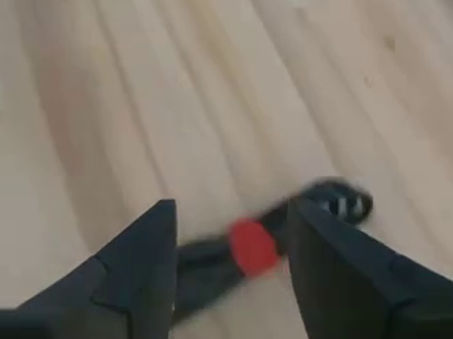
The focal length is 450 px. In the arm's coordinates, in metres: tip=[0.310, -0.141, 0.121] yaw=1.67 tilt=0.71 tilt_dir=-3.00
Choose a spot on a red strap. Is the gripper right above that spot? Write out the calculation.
Red strap: at (254, 247)
Going straight down, the gripper lands at: (223, 259)
Gap right in the image ≈ 0.014 m
Gap up in the image ≈ 0.005 m
Image right, in the arm's axes = (cos(yaw), sin(yaw)) = (cos(1.67), sin(1.67)) = (-0.099, 0.995)
Image up, in the arm's axes = (-sin(yaw), cos(yaw)) = (-0.995, -0.099)
Move = gap right × image right + gap up × image up = 0.014 × (-0.099, 0.995) + 0.005 × (-0.995, -0.099) = (-0.006, 0.013) m
Goal = tip + move = (0.310, -0.141) + (-0.006, 0.013) = (0.304, -0.128) m
Length of the move = √((-0.006)² + 0.013²) = 0.014 m
Lined up (within 0.02 m)? 0.014 < 0.02, so yes
